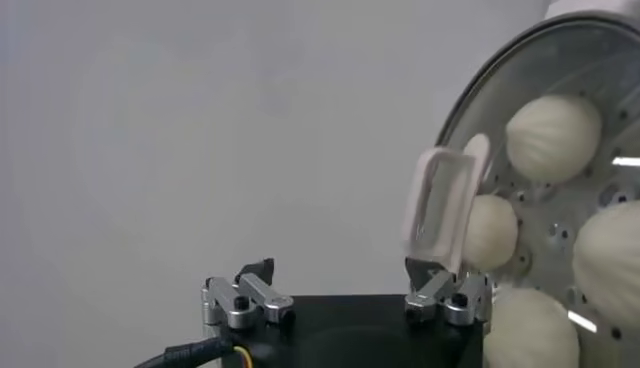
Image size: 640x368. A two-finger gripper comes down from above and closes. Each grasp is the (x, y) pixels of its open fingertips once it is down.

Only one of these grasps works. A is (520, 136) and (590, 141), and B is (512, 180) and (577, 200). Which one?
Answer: A

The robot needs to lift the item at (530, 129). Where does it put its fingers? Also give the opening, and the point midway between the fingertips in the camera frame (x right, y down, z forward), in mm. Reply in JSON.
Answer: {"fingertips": [[531, 184], [553, 92]], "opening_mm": 85, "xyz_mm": [201, -46, 295]}

